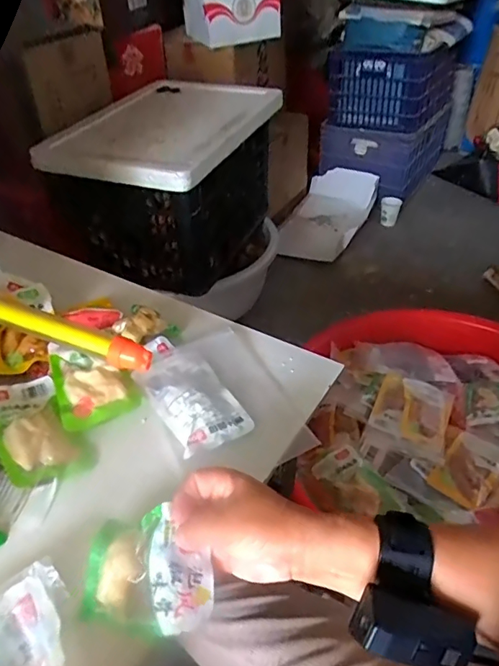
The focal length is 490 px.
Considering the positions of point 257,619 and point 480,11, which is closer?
point 257,619

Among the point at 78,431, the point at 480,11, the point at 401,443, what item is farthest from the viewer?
the point at 480,11

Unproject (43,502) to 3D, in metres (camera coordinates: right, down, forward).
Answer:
(-0.190, 0.156, 0.447)

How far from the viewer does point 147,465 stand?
0.480m

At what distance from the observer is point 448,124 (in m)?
2.001

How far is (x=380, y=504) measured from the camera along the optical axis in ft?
2.460

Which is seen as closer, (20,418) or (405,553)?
(405,553)

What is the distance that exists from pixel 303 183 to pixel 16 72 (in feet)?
3.496

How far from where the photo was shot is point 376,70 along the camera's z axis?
61.95 inches

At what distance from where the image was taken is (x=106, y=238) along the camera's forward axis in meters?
1.138

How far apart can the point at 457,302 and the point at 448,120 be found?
94.9cm

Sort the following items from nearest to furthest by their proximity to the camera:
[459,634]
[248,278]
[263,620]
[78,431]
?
[459,634] → [263,620] → [78,431] → [248,278]

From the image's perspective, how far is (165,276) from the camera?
3.714 ft

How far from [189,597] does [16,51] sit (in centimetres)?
118.1

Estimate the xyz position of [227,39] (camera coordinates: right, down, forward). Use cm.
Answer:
(-5.9, -78.0, 131.0)

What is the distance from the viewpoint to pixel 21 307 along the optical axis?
0.529 m

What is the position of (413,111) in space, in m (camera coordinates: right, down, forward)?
(0.561, -0.755, 1.674)

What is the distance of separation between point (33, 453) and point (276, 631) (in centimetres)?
27.7

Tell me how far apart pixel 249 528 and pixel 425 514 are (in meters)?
0.502

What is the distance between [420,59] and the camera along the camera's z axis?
154.6cm

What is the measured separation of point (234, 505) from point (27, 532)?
214 mm

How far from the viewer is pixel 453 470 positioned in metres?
0.783

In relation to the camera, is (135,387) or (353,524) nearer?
(353,524)
